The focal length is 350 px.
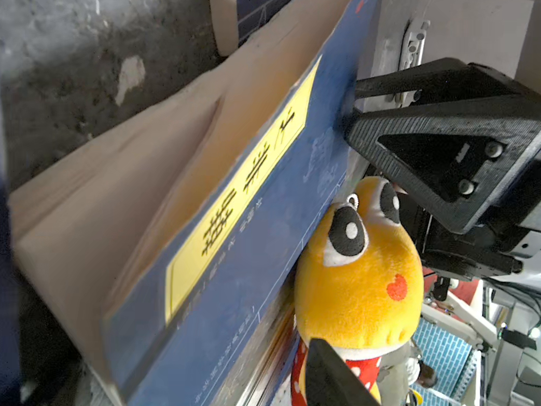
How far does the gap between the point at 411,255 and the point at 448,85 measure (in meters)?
0.10

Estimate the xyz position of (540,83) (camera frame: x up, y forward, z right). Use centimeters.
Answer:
(6.1, 21.3, 13.9)

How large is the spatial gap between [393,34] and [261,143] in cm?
41.9

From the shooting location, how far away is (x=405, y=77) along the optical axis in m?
0.23

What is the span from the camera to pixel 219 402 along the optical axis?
20.2 centimetres

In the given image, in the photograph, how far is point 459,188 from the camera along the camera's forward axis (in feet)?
0.65

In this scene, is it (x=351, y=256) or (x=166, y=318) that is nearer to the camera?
(x=166, y=318)

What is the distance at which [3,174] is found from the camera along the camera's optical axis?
47 millimetres

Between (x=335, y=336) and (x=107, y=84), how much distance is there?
0.22 meters

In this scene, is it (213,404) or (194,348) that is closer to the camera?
(194,348)

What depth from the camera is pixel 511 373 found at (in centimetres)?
80.8

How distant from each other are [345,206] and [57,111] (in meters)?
0.20

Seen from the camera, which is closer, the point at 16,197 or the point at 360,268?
the point at 16,197

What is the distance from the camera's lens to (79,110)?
70 mm

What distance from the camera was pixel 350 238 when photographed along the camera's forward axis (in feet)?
0.78

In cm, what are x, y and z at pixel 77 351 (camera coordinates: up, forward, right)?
(-3.7, 8.8, -5.2)

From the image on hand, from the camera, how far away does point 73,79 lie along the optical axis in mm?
67

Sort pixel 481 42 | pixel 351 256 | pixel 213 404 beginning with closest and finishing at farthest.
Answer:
pixel 213 404, pixel 351 256, pixel 481 42

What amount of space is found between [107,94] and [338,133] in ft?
0.46

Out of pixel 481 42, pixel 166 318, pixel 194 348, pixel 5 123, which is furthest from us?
pixel 481 42

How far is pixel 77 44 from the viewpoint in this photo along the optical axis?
6.5 cm

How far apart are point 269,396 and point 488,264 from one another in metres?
0.25

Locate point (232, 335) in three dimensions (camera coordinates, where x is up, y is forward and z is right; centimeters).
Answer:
(-5.0, 14.8, -1.7)
